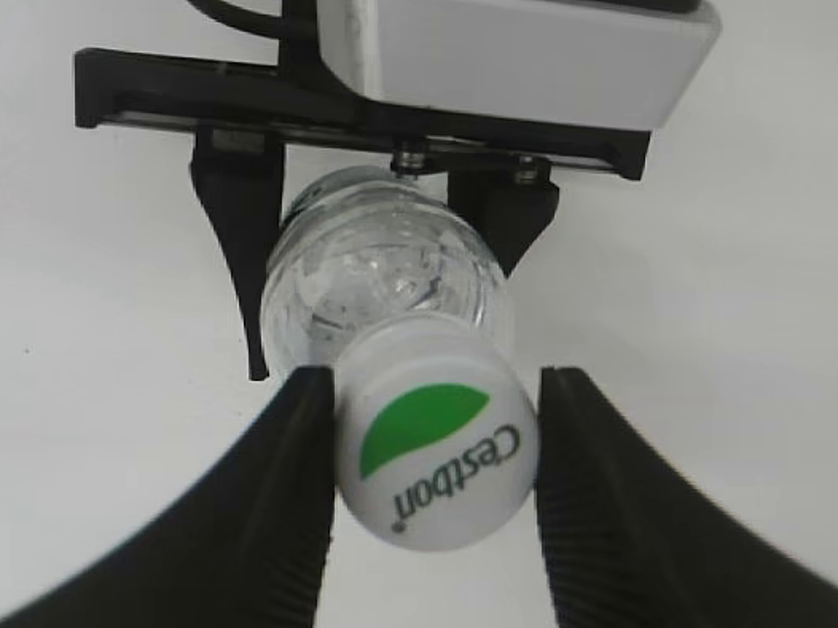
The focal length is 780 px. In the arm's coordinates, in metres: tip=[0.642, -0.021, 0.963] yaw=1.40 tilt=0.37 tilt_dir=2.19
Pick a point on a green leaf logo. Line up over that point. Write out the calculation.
Green leaf logo: pixel (416, 421)
Where the gripper would land: (439, 427)
Offset right in the picture ≈ -0.007 m
Offset up in the picture ≈ 0.006 m
Picture right, in the arm's axes = (cos(yaw), sin(yaw)) = (cos(1.40), sin(1.40)) = (0.170, 0.985)
Picture up, in the arm's axes = (-sin(yaw), cos(yaw)) = (-0.985, 0.170)
Move = offset right × picture right + offset up × picture up = -0.007 × (0.170, 0.985) + 0.006 × (-0.985, 0.170) = (-0.007, -0.006) m
New position = tip + move = (0.642, -0.021) + (-0.007, -0.006) = (0.635, -0.027) m
Length of the move = √((-0.007)² + (-0.006)²) = 0.009 m
Lined up before the move (within 0.02 m)? 0.009 < 0.02, so yes
